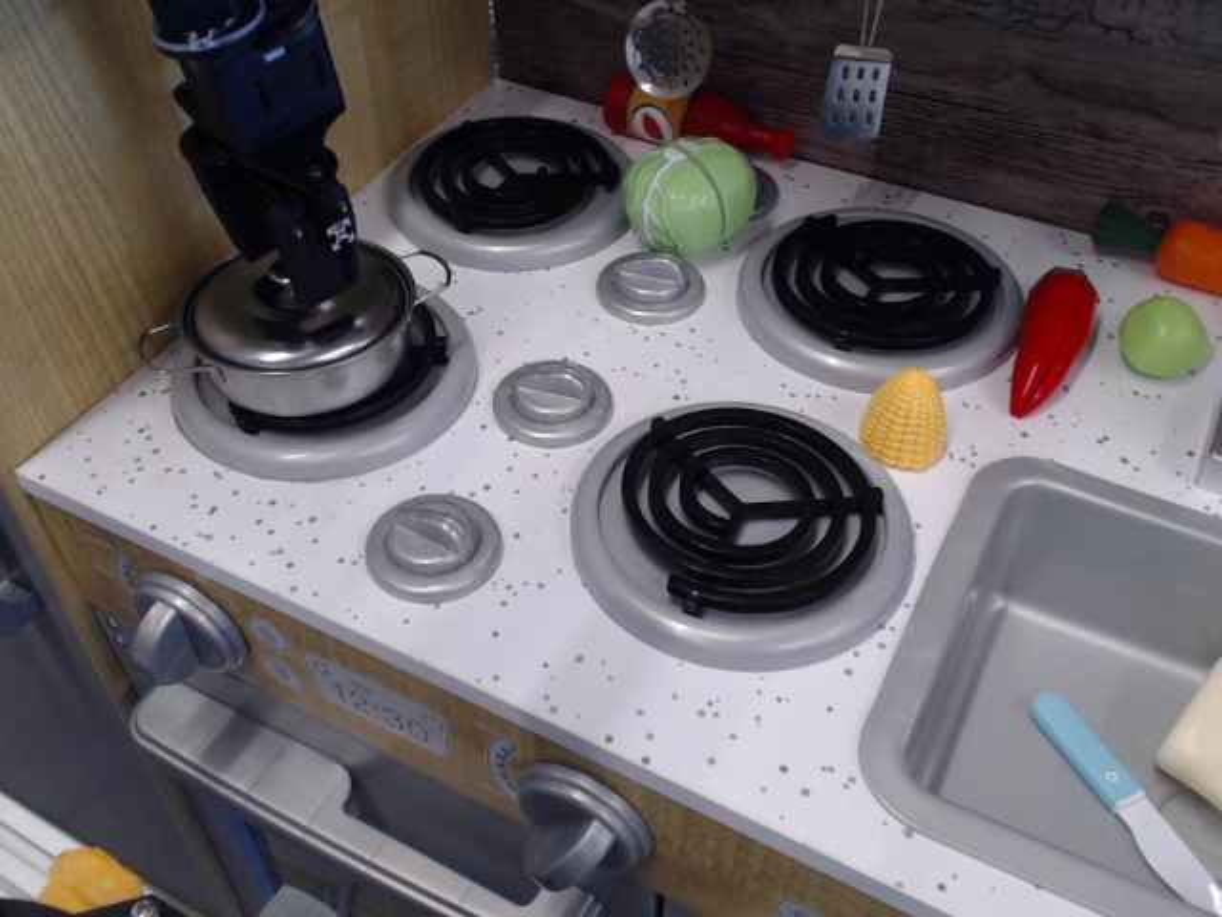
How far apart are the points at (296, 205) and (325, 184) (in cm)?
2.2
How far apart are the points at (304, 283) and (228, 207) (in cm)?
5.8
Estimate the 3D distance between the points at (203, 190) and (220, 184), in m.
0.009
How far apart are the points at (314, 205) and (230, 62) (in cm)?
5.5
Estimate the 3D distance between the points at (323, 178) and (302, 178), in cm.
0.8
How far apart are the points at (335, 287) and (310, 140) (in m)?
0.061
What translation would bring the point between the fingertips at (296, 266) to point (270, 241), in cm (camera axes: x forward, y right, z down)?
1.3, -1.5, -1.3
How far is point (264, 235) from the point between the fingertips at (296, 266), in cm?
2.4
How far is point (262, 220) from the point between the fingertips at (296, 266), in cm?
2.6
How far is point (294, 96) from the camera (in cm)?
42.2
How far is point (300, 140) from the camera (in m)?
0.424
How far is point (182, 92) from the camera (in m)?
0.456
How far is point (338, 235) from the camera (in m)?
0.422
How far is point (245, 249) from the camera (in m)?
0.485
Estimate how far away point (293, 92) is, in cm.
42.0
